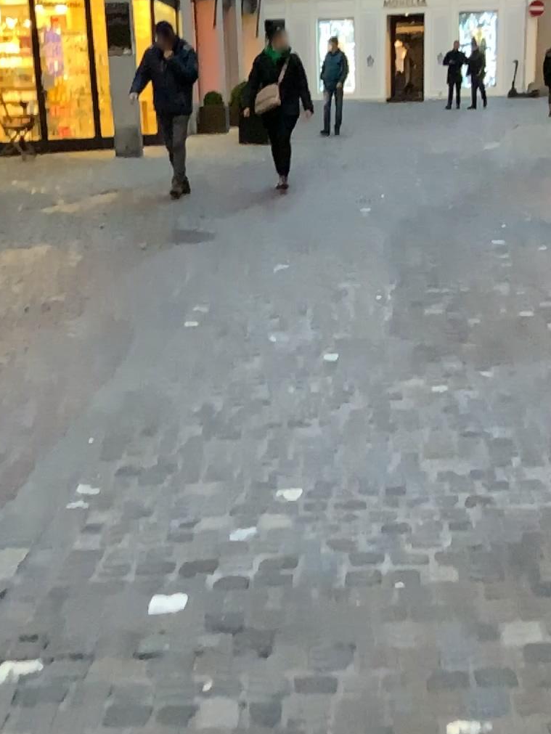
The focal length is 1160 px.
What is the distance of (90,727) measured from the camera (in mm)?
2359

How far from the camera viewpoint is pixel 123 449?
4.17 metres

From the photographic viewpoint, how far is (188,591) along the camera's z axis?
3007 mm

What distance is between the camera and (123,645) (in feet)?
8.93

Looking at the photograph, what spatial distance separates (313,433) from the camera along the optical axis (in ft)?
13.8

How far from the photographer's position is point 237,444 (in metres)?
4.16

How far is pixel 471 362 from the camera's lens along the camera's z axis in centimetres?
495

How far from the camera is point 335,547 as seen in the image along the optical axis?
10.6 feet

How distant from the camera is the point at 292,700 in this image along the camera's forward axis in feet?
7.91
